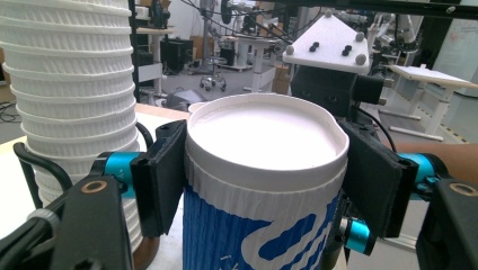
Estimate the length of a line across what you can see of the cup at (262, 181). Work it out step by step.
Real size ≈ 5.2 cm
Opposite edges: (186, 181), (342, 181)
Size in pixels = 342 − 186 = 156 px
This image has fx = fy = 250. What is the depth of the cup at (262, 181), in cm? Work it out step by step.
Depth = focal length × real size / size in pixels = 250 × 5.2 / 156 = 8.3 cm
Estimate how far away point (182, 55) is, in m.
3.899
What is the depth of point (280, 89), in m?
3.497
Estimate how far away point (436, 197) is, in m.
0.063
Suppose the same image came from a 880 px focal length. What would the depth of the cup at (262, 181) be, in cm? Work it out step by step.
Depth = focal length × real size / size in pixels = 880 × 5.2 / 156 = 29.3 cm
